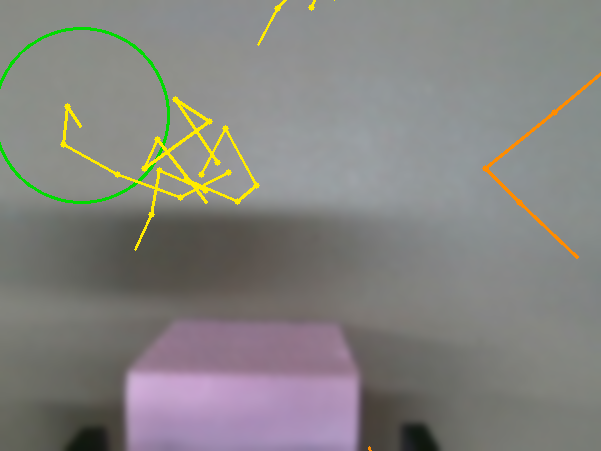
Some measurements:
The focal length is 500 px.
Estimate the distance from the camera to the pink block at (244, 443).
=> 0.123m
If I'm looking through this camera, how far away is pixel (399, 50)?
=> 0.182m
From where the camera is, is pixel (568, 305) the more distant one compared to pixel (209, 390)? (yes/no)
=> Yes
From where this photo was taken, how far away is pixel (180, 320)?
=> 0.181m
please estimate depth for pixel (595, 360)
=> 0.187m
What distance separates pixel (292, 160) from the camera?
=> 0.182m
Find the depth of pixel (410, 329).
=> 0.185m
